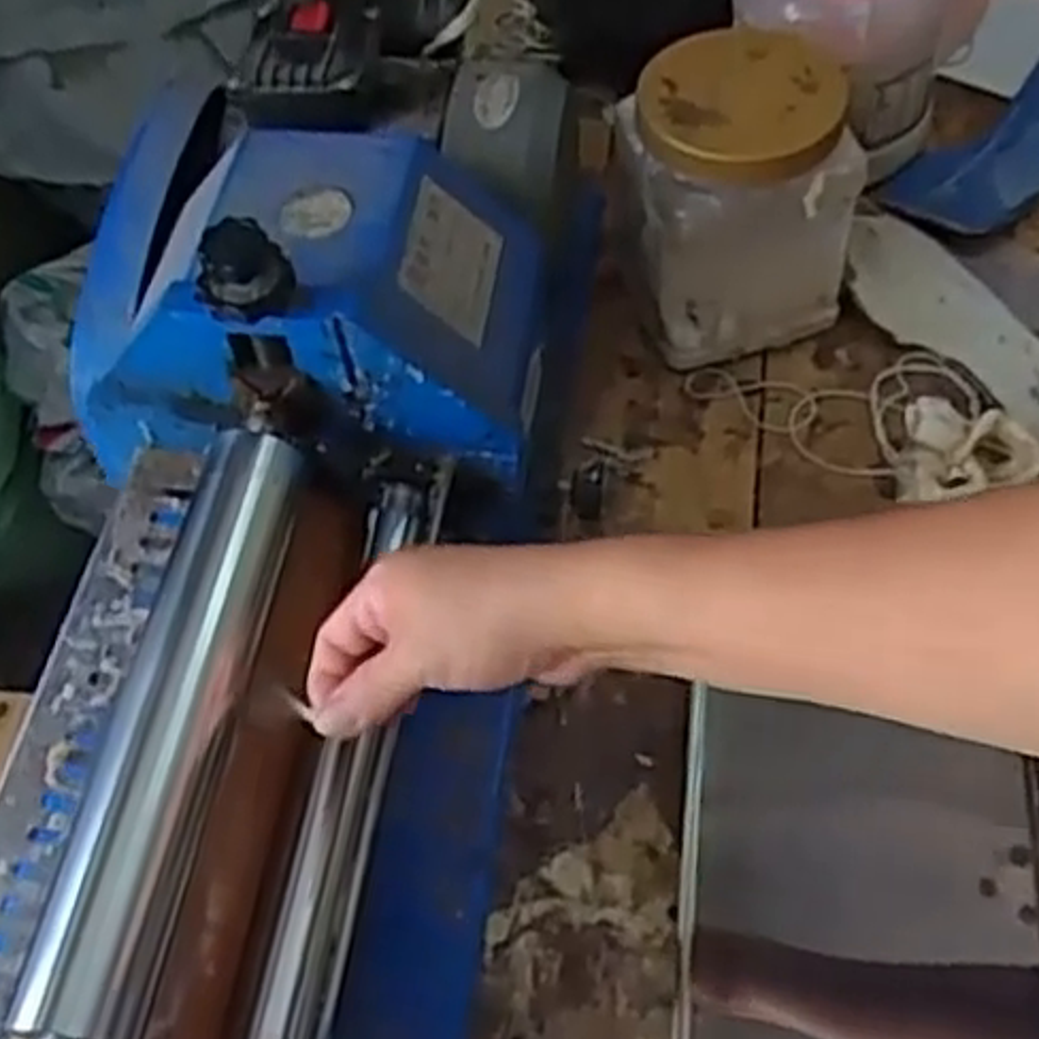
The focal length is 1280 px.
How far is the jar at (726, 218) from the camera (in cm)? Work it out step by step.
Opposite edges: (736, 27), (736, 359)
Physical size ≈ 20.5 cm
Apparent size = 359 − 27 = 332 px
Distance from the camera = focal length × physical size ÷ apparent size = 1280 × 20.5 ÷ 332 = 79.0 cm
